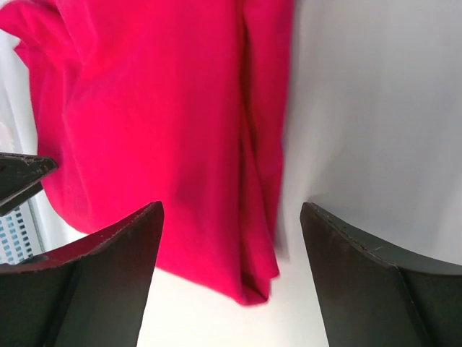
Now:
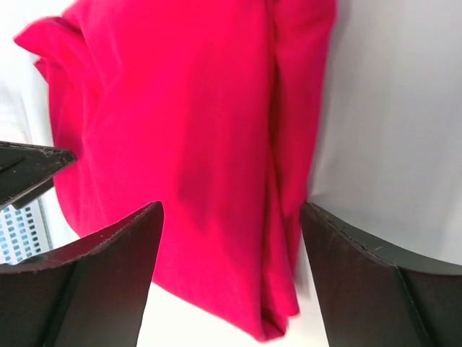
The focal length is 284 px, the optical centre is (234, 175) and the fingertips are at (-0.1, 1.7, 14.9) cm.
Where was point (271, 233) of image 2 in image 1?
[248, 195]
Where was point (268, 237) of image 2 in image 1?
[245, 199]
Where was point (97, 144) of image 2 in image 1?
[77, 123]
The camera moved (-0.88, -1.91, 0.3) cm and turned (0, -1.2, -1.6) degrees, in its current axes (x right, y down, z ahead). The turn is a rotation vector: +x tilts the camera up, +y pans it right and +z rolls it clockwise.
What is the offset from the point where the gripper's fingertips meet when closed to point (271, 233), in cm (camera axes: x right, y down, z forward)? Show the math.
Match in image 1: (248, 195)
Lens distortion: small
Corrected for the turn = (248, 195) rotated by (0, 1.2, 1.6) degrees = (253, 195)
Disparity in y = 195 - 233 = -38 px
Pixels from centre = 195 - 175 = 20 px
Depth = (focal length * move down - pixels from centre * move ahead) / disparity = (284 * (-1.91) - 20 * 0.3) / (-38) = (-542.44 - 6) / (-38) = -548.44 / (-38) = 14.4 cm
Right of the camera = (x - centre x) * depth / focal length = (271 - 234) * 14.4 / 284 = 1.9 cm
Down from the camera = (y - centre y) * depth / focal length = (233 - 175) * 14.4 / 284 = 2.9 cm
From the fingertips = (right, down, depth) - fingertips = (1.9, 2.9, 14.4) - (-0.1, 1.7, 14.9) = (2.0, 1.2, -0.5) cm
Between the fingers? maybe
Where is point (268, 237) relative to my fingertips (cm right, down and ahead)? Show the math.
Match in image 1: (245, 199)
Lens distortion: small
Corrected for the turn = (245, 199) rotated by (0, 1.2, 1.6) degrees = (250, 199)
Disparity in y = 199 - 237 = -38 px
Pixels from centre = 199 - 175 = 24 px
Depth = (focal length * move down - pixels from centre * move ahead) / disparity = (284 * (-1.91) - 24 * 0.3) / (-38) = (-542.44 - 7.2) / (-38) = -549.64 / (-38) = 14.5 cm
Right of the camera = (x - centre x) * depth / focal length = (268 - 234) * 14.5 / 284 = 1.7 cm
Down from the camera = (y - centre y) * depth / focal length = (237 - 175) * 14.5 / 284 = 3.2 cm
From the fingertips = (right, down, depth) - fingertips = (1.7, 3.2, 14.5) - (-0.1, 1.7, 14.9) = (1.8, 1.5, -0.4) cm
Between the fingers? yes
